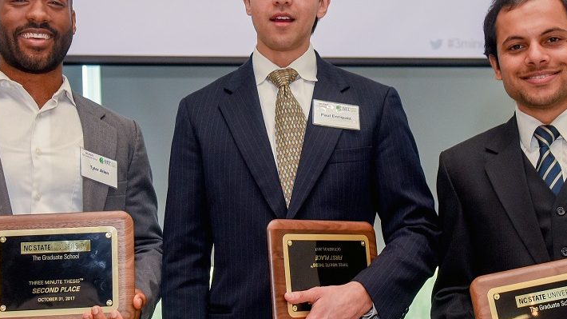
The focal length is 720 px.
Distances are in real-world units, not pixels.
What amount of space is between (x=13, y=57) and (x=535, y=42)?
4.93 feet

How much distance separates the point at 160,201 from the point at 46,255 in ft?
4.91

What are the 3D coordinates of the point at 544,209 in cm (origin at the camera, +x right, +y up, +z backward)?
(66, -12, -181)

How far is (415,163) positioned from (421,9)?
1431 millimetres

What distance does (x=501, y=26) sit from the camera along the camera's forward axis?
6.66ft

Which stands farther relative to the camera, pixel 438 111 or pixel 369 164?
pixel 438 111

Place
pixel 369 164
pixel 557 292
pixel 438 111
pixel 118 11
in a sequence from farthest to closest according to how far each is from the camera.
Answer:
pixel 438 111, pixel 118 11, pixel 369 164, pixel 557 292

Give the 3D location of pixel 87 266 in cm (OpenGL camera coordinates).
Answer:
(-48, -26, -176)

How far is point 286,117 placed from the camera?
1.94 meters

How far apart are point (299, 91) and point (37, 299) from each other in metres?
0.87

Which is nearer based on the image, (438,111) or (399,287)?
(399,287)

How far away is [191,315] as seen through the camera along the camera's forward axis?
6.01 ft

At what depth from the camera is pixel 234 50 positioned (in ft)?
9.86

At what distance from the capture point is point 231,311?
182cm

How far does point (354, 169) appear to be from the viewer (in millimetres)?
1888

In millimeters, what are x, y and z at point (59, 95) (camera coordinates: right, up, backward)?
(-674, 192, -2179)

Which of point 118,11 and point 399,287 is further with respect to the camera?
point 118,11

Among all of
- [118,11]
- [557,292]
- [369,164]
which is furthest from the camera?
[118,11]

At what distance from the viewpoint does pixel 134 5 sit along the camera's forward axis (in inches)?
116

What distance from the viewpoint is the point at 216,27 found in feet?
9.86

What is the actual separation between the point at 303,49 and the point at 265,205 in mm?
500

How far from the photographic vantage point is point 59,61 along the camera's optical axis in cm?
219

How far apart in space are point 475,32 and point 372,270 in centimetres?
181
